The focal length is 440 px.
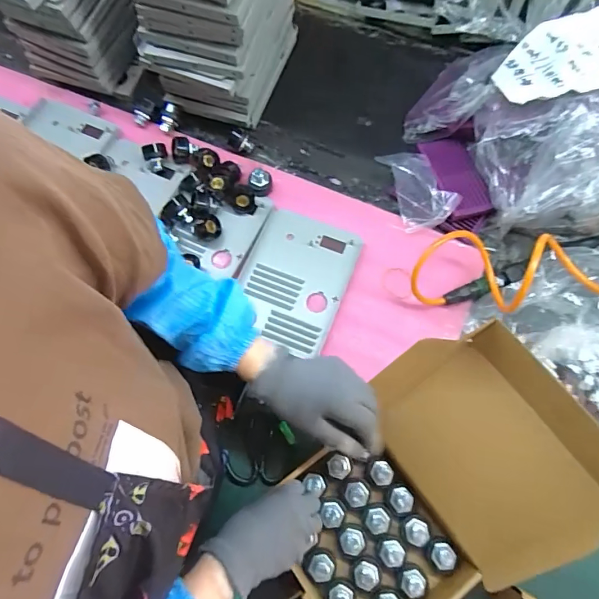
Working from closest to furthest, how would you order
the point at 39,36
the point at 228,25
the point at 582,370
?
the point at 582,370, the point at 228,25, the point at 39,36

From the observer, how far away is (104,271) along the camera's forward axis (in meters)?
0.30

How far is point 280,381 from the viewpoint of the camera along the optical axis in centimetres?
45.5

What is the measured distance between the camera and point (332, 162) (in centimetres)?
74.2

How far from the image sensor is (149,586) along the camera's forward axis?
30.2 centimetres

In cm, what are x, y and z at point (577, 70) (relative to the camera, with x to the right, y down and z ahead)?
(37.3, -30.6, 58.8)

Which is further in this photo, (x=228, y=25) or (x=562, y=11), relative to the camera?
(x=562, y=11)

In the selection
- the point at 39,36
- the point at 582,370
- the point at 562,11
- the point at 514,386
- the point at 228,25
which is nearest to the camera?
the point at 514,386

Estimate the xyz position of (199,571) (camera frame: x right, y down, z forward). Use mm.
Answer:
(-91, 249, 405)

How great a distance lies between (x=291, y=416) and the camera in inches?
18.04

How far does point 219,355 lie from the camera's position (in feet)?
1.46

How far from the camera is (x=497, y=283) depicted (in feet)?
2.08

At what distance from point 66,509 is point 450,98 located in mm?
708

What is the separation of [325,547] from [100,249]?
45.9cm

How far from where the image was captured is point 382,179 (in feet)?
2.37

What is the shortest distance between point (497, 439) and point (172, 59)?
0.67m

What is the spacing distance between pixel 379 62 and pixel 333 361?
2.025ft

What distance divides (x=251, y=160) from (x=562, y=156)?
46.1 centimetres

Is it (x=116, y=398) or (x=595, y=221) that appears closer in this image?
(x=116, y=398)

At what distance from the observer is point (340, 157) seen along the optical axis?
2.438ft

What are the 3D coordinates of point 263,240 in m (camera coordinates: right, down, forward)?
(-0.055, -0.091, 0.689)

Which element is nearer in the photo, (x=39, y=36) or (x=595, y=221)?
(x=595, y=221)

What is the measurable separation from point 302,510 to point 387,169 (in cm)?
52.0
